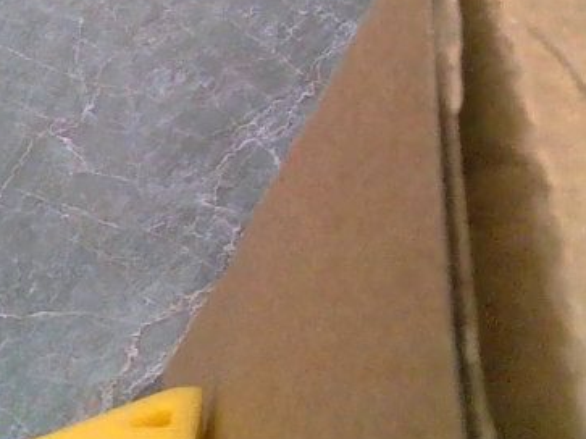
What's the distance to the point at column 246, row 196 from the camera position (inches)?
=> 7.4 in.
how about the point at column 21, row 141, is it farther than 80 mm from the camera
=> Yes.
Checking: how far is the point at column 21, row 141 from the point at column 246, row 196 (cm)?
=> 6.7 cm.
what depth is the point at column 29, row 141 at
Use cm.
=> 17.3 cm.
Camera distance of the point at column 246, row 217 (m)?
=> 0.186 m.
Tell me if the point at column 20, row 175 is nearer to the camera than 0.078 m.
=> No.
